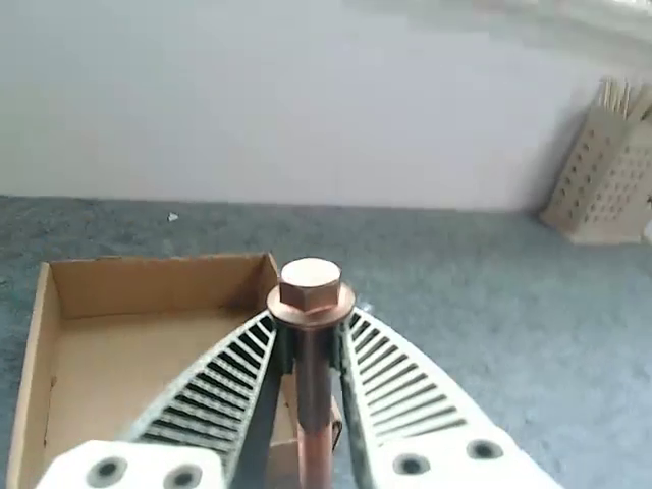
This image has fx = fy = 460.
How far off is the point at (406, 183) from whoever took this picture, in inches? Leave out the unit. 22.0
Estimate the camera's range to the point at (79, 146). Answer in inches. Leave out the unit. 16.4
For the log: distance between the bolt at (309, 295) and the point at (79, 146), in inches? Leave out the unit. 15.4
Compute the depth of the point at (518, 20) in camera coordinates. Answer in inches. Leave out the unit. 18.8
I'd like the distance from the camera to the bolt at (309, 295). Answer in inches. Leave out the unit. 4.3
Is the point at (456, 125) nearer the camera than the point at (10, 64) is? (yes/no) No.
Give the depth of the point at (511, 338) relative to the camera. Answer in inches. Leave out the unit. 16.6
